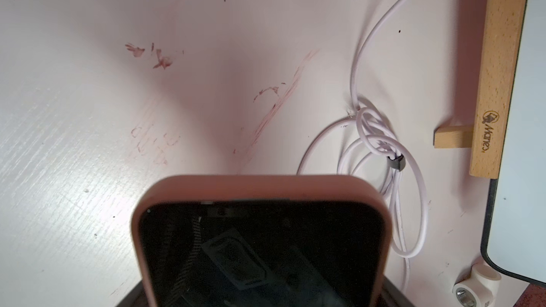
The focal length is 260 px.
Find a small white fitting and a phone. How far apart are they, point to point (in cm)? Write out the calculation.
Small white fitting: at (475, 292), depth ≈ 38.2 cm
Phone: at (235, 295), depth ≈ 8.9 cm
Difference across the image ≈ 36.4 cm
Depth difference = 38.2 − 8.9 = 29.3 cm
Total distance = √(difference across the image² + depth difference²) = √(36.4² + 29.3²) = 46.7 cm
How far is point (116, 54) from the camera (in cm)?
14.7
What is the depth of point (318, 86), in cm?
20.5
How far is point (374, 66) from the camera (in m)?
0.221
